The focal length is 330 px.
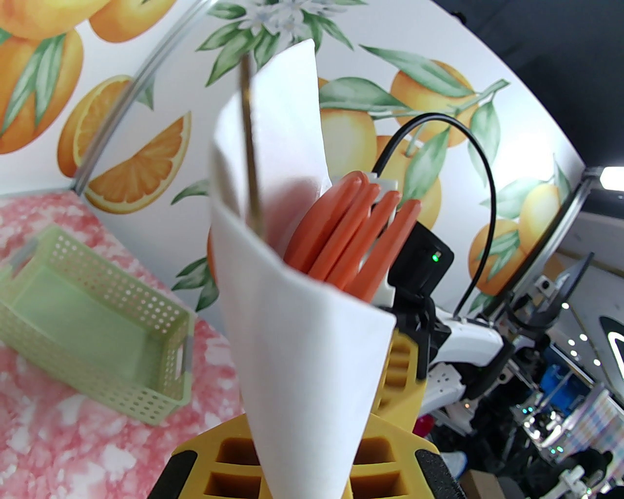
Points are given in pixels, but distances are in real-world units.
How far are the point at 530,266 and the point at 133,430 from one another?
85.0cm

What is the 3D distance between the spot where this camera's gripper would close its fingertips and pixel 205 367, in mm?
526

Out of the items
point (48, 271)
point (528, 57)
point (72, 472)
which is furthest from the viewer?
point (528, 57)

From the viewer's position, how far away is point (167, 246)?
724 millimetres

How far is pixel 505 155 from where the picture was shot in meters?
0.627

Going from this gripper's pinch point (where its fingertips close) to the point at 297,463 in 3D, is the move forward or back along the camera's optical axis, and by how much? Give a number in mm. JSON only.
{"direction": "back", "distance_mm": 48}

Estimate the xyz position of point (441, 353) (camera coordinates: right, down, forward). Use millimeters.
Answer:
(161, 120, 348)

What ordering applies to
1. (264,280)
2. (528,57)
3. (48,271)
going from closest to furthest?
(264,280) → (48,271) → (528,57)

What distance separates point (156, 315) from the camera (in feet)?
1.671

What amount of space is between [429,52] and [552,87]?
311.2 cm

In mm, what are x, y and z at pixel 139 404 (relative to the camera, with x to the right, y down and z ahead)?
(-204, 191, 335)

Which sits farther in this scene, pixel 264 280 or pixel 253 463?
pixel 253 463

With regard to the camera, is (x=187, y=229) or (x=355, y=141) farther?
(x=187, y=229)

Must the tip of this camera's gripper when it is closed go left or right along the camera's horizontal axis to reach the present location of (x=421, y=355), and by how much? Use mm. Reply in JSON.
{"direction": "right", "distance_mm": 66}

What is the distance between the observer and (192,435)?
402 millimetres

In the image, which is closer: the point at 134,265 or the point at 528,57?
the point at 134,265

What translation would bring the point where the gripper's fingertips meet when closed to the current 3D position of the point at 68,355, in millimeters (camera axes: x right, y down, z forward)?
(-261, 72, 189)

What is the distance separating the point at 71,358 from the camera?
0.932ft

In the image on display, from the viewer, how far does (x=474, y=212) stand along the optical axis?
66.0 cm

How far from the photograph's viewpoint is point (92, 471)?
0.237 m

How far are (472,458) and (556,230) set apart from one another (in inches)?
123.79

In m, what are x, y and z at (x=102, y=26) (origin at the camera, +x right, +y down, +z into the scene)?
(-0.383, -0.426, 0.405)

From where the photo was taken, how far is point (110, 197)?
0.711 meters

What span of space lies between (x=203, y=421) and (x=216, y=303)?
13.17 inches

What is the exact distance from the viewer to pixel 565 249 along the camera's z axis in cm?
328.5

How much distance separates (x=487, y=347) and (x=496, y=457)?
335.0 cm

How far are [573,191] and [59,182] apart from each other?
131.1cm
